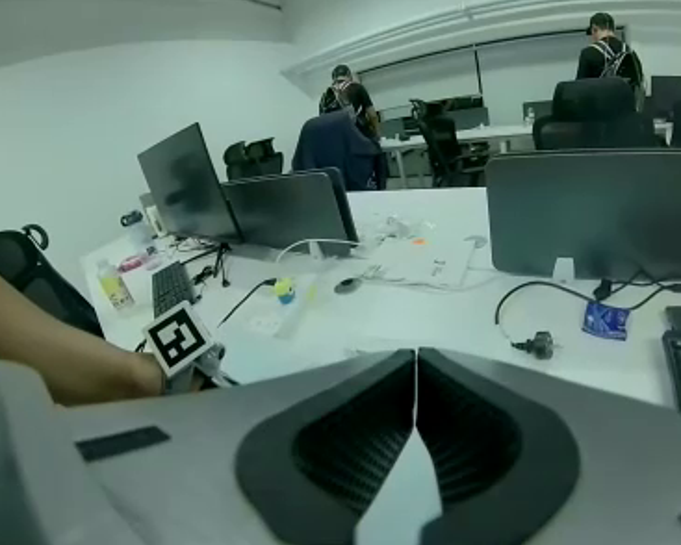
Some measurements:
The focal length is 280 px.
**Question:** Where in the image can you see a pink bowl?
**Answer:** I can't answer that: there isn't a pink bowl in the photo.

